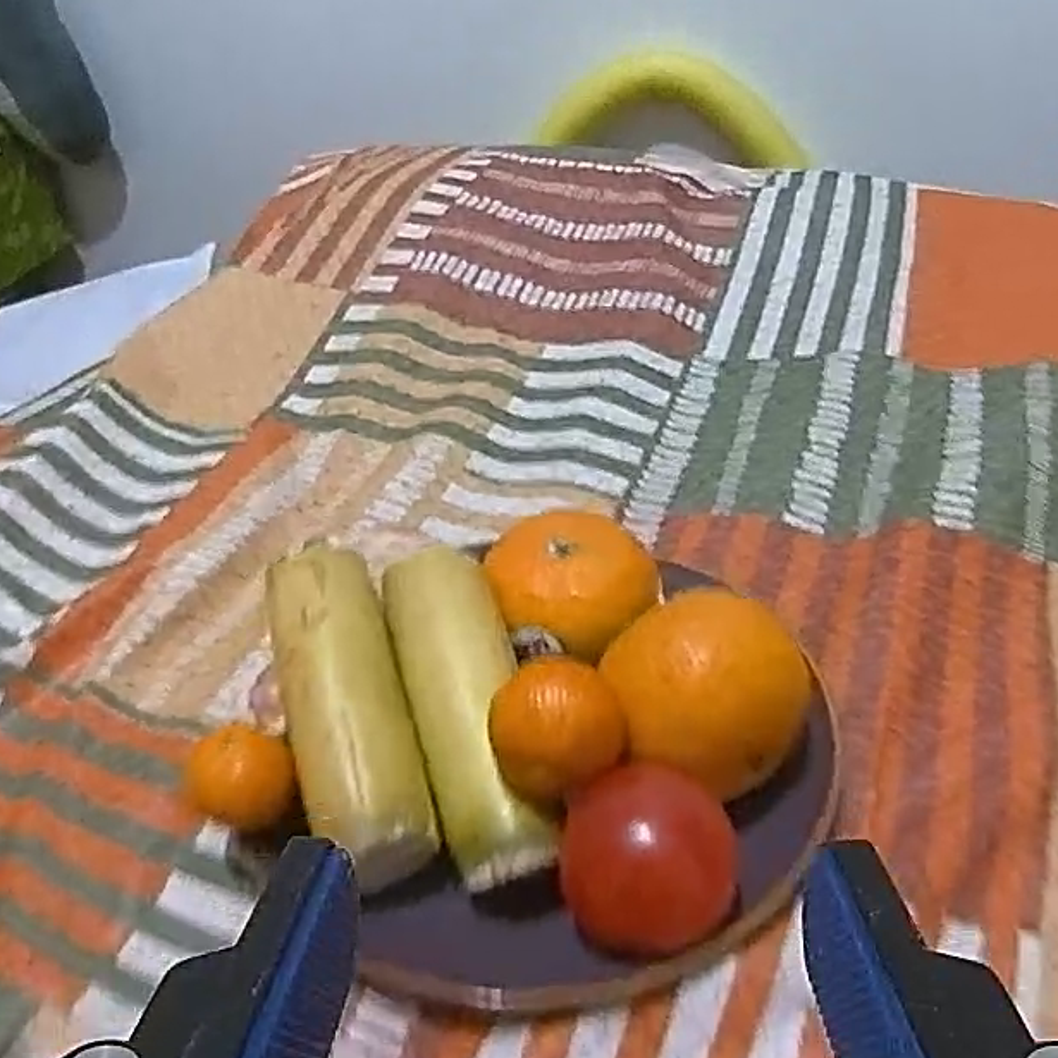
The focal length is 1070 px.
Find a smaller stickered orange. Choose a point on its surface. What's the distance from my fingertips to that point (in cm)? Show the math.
Where the fingertips would meet: pixel (583, 904), depth ≈ 12.9 cm
Smaller stickered orange: pixel (551, 716), depth ≈ 27.4 cm
Forward = object depth - fingertip depth = 27.4 - 12.9 = 14.5 cm
Right of the fingertips ≈ -0.7 cm
Down from the fingertips ≈ -0.9 cm
Straight-line distance = sqrt(forward^2 + right^2 + down^2) = sqrt(14.5^2 + (-0.7)^2 + (-0.9)^2) = 14.5 cm
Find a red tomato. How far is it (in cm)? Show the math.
Position in the image: (647, 864)
Edges: (647, 764), (647, 957)
Apparent size = 957 - 764 = 193 px
Physical size ≈ 5.1 cm
Distance from the camera = focal length * physical size / apparent size = 1070 * 5.1 / 193 = 28.3 cm
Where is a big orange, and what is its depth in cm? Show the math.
Position in the image: (713, 685)
Edges: (666, 602), (757, 785)
Apparent size = sqrt((757 - 666)^2 + (785 - 602)^2) = 204 px
Physical size ≈ 5.9 cm
Distance from the camera = focal length * physical size / apparent size = 1070 * 5.9 / 204 = 30.9 cm
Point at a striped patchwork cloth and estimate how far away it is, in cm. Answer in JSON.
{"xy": [1000, 444], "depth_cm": 43.4}
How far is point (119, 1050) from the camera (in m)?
0.077
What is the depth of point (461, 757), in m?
0.299
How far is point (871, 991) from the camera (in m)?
0.091
